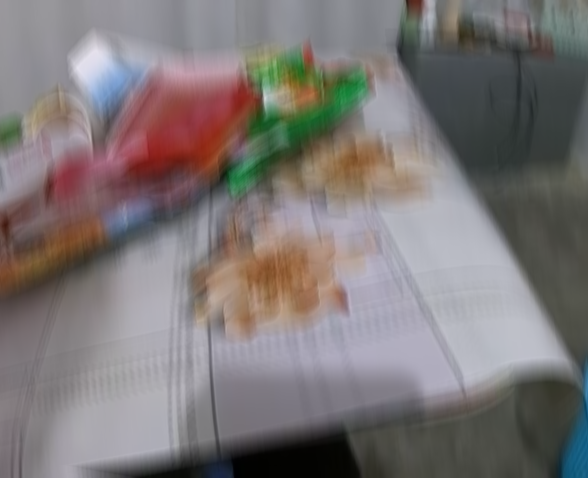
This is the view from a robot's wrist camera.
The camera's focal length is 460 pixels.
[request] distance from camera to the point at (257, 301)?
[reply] approx. 22.3 cm
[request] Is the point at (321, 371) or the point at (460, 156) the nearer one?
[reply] the point at (321, 371)
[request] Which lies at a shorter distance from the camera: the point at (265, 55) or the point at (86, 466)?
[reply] the point at (86, 466)
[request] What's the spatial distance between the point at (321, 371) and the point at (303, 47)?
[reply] approx. 111.5 cm
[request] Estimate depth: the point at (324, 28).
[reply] approx. 112.4 cm
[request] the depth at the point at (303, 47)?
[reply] approx. 114.5 cm
